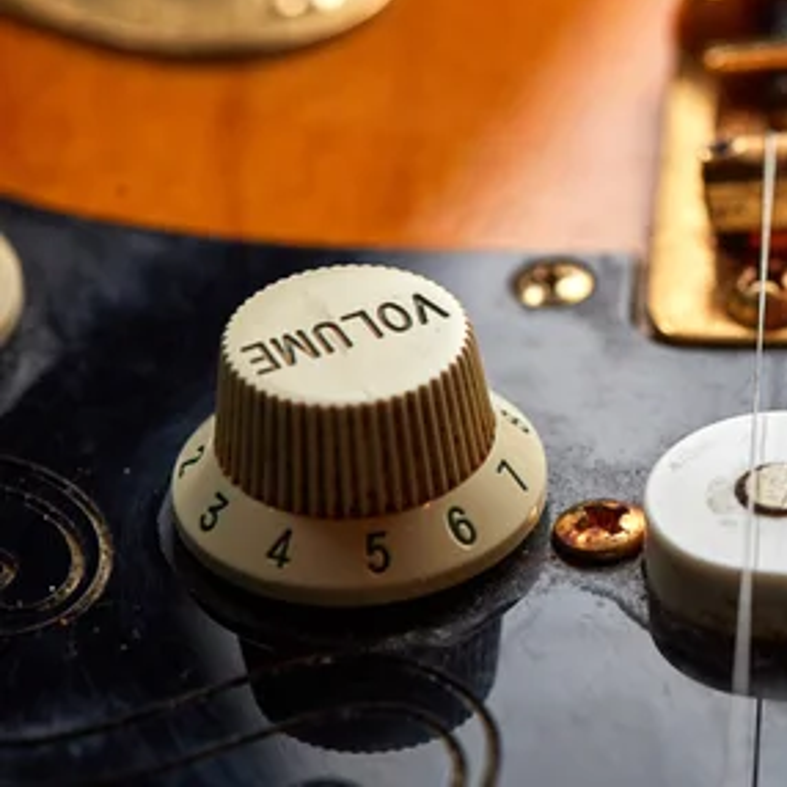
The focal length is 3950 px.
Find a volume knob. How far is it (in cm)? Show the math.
Location: (356, 444)
Edges: (180, 455), (537, 438)
Size in the image = √((537 - 180)² + (455 - 438)²) = 357 px
Real size ≈ 2.4 cm
Depth = focal length × real size / size in the image = 3950 × 2.4 / 357 = 26.6 cm
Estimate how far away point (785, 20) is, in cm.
32.0
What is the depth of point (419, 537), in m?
0.26
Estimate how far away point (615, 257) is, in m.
0.30
